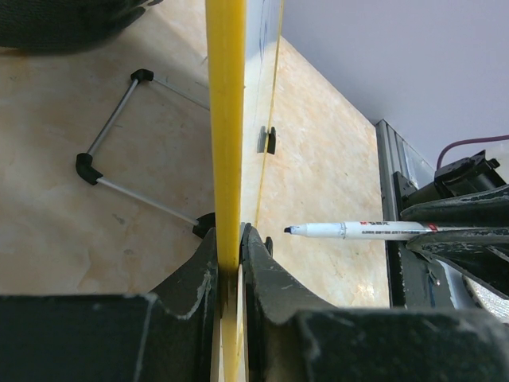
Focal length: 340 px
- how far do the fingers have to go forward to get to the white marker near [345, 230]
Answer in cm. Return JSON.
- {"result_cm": 2.0}
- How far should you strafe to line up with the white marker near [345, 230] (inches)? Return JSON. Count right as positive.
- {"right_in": 2.4}
